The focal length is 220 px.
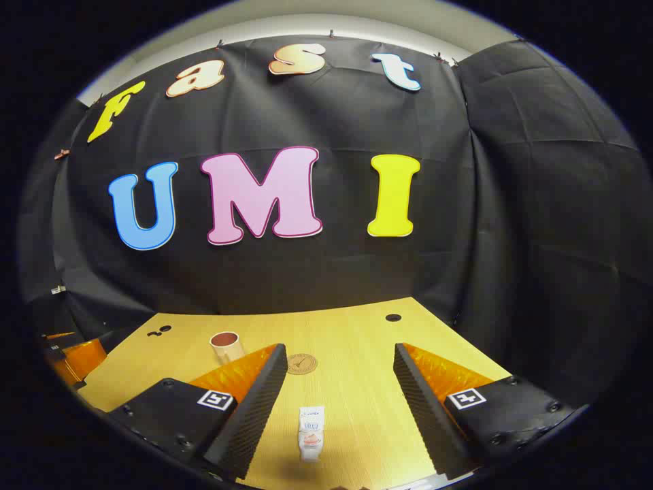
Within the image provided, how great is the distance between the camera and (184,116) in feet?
1.65

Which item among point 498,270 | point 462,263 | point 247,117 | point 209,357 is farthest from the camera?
point 462,263

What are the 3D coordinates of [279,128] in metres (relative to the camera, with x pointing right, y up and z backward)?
(-0.151, 0.414, -0.589)

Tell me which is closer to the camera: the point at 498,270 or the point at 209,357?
the point at 209,357

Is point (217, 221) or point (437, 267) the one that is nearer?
point (217, 221)

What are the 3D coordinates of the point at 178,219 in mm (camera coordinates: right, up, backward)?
(-489, 99, -597)

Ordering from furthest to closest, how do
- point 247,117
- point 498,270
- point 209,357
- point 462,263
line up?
point 462,263
point 498,270
point 247,117
point 209,357

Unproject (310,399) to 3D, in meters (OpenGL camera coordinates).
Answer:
(-0.039, -0.361, -0.345)

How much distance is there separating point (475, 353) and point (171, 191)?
40.97 inches

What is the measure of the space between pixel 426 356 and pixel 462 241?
81.8cm

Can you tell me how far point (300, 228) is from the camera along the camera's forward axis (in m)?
0.68

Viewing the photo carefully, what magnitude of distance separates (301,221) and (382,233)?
278 mm

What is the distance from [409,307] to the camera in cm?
74.1

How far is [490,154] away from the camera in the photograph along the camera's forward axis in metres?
0.60

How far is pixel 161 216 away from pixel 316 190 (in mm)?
538

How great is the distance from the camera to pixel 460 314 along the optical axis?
2.477 ft

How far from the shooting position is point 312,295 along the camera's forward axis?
0.77m

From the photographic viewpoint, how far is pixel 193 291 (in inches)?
27.53

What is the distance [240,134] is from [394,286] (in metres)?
0.82

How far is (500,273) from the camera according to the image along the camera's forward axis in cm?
61.9

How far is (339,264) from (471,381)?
2.216 ft

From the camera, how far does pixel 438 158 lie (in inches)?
27.07

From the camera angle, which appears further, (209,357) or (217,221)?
(217,221)
